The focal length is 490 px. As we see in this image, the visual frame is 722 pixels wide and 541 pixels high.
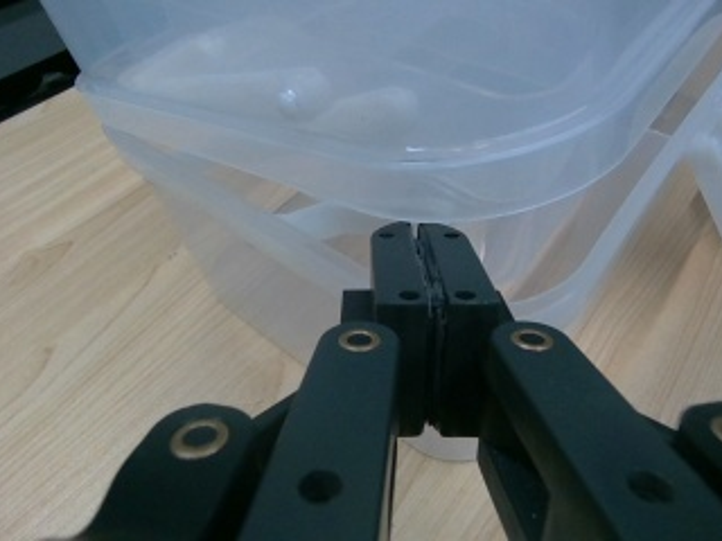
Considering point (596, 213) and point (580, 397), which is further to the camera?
point (596, 213)

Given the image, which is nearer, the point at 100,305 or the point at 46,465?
the point at 46,465

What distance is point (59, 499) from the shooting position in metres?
0.196

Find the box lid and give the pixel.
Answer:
(375,111)

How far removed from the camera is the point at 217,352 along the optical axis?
0.233 m

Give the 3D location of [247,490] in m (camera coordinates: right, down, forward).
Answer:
(-0.013, 0.025, 0.057)

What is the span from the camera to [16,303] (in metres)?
0.268

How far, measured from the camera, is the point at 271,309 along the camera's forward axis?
0.731 feet

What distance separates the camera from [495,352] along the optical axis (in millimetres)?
74

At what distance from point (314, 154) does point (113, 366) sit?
0.543ft

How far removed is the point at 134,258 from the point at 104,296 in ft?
0.091

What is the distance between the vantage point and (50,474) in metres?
0.203

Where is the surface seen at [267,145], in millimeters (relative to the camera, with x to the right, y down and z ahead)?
(-26, -34, 136)

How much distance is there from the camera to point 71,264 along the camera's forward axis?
11.12 inches

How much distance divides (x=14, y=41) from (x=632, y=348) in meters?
1.732

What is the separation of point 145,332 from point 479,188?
0.617 ft

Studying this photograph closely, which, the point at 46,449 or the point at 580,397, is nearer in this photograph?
the point at 580,397

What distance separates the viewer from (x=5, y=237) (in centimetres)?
30.4
